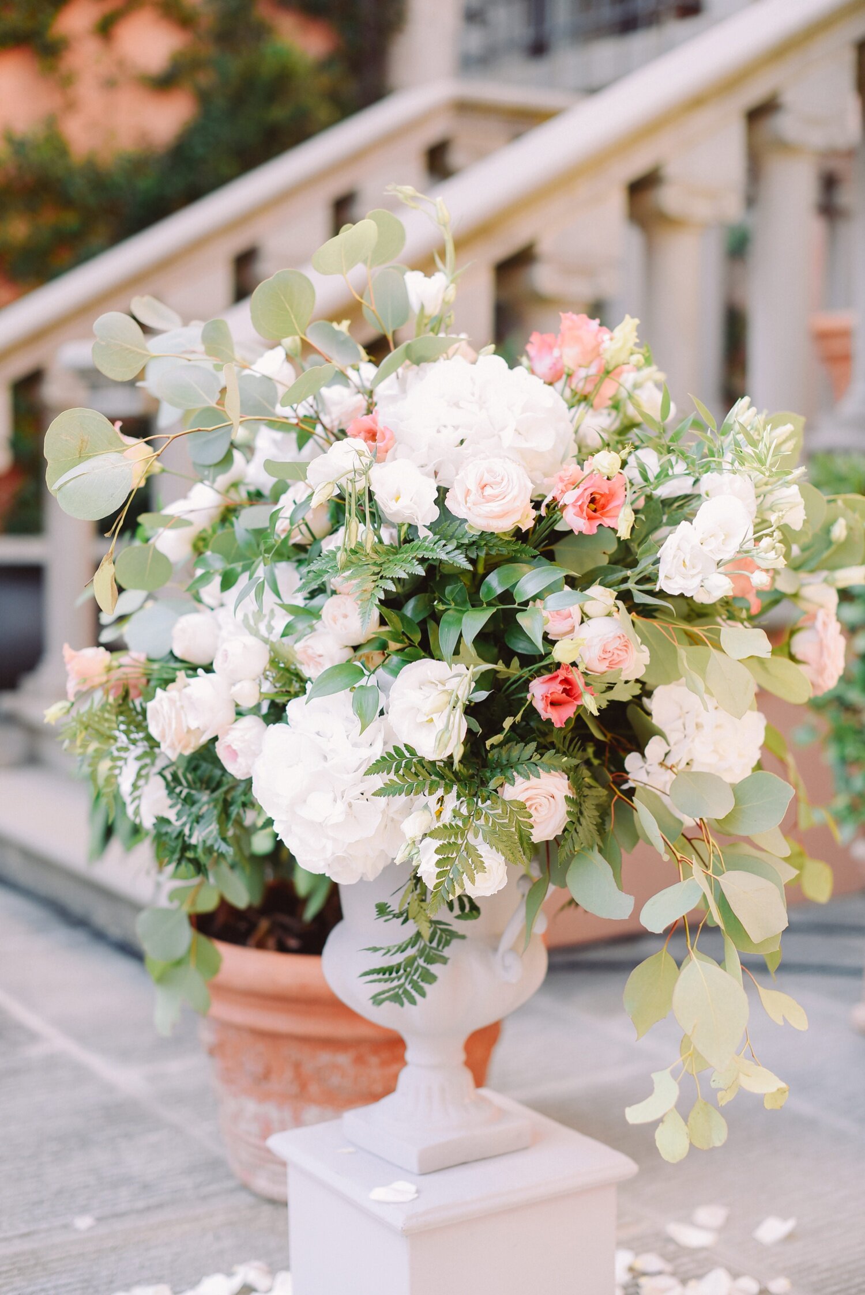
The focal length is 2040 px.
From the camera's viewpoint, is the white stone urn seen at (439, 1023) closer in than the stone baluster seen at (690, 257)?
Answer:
yep
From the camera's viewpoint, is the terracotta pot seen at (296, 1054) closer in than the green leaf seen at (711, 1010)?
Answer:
nope
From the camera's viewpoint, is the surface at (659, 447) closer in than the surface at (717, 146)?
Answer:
yep
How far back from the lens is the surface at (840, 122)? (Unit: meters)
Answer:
about 3.42 m
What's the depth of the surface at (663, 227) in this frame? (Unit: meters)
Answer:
about 3.36 m
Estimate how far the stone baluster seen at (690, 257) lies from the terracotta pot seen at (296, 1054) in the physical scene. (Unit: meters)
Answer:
about 1.57 m
